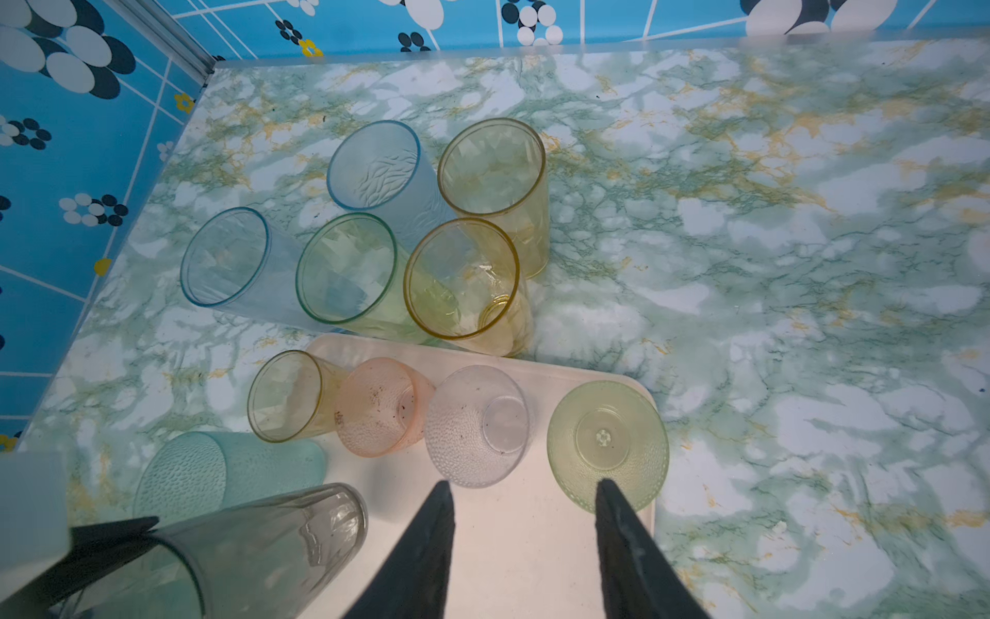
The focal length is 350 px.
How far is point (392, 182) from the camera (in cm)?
33.9
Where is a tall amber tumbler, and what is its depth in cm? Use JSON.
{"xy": [469, 256], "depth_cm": 28.8}
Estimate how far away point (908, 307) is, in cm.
30.3
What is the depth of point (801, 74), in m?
0.390
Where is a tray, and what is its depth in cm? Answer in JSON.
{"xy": [524, 562], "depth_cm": 29.8}
